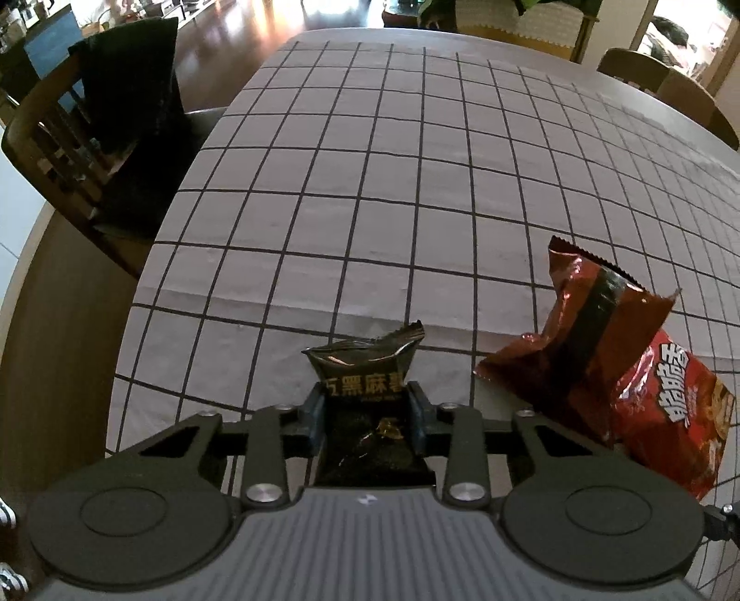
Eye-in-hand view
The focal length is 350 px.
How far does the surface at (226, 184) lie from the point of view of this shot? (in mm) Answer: The surface at (226, 184) sits about 230 millimeters away.
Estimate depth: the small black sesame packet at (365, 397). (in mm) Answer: Looks like 127 millimeters.
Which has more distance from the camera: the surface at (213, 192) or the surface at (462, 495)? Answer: That would be the surface at (213, 192).
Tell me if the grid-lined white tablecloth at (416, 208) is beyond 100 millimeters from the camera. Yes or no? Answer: Yes
